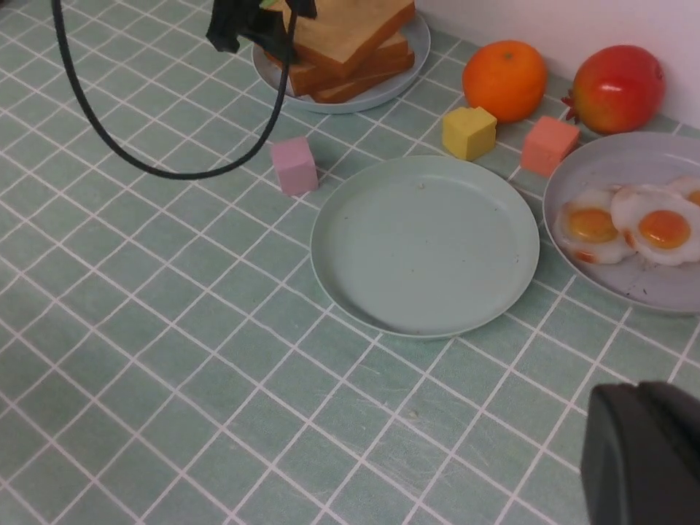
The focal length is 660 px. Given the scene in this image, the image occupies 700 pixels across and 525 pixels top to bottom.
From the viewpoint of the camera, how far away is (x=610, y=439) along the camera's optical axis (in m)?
0.093

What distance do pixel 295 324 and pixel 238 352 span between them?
4.9 cm

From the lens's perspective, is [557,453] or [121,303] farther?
[121,303]

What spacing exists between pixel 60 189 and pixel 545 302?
0.457 meters

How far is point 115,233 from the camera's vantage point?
1.971 ft

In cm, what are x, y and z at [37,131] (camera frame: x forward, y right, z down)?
(69.3, -31.9, -13.4)

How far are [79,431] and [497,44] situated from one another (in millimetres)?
484

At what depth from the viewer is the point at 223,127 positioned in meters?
0.671

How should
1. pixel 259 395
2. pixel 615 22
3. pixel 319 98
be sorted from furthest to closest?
pixel 319 98 → pixel 615 22 → pixel 259 395

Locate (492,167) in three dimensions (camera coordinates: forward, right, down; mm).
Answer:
(602, 130, -87)

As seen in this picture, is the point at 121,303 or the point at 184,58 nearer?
the point at 121,303

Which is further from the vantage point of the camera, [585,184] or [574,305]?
[585,184]

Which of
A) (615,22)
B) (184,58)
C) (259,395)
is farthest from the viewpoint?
(184,58)

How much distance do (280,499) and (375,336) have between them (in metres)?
0.138

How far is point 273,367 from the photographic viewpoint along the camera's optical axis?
50.5cm

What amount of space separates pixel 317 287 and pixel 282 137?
0.607ft

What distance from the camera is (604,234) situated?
0.533 m

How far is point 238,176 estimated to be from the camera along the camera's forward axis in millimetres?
629

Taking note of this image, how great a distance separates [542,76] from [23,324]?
49.6cm

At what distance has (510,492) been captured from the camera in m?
0.431

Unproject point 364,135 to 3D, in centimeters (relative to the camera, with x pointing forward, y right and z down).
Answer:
(64.5, 1.5, -12.4)

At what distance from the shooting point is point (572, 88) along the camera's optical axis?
603mm

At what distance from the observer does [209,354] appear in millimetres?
518
